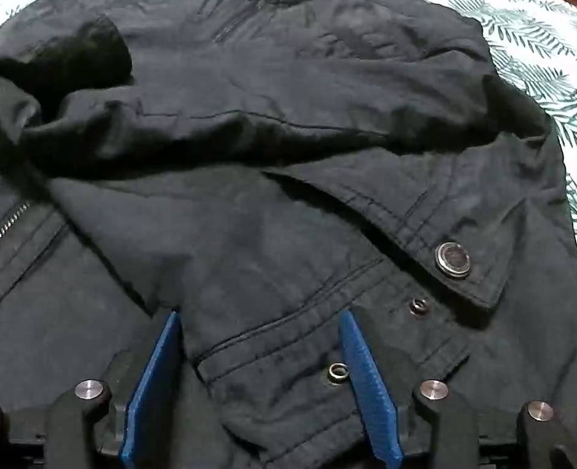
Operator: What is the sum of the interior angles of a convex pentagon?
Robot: The interior angles of a convex pentagon sum to 540 degrees.
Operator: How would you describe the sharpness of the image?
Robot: Slightly soft, but details remain discernible.
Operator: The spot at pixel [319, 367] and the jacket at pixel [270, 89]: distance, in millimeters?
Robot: about 129mm
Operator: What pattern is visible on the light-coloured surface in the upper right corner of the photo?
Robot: It bears a green pattern of fern-like leaves on a white background.
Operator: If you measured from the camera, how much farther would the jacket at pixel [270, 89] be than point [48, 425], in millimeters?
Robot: about 115mm
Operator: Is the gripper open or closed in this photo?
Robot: The gripper is open, with its blue-edged fingers spread apart.
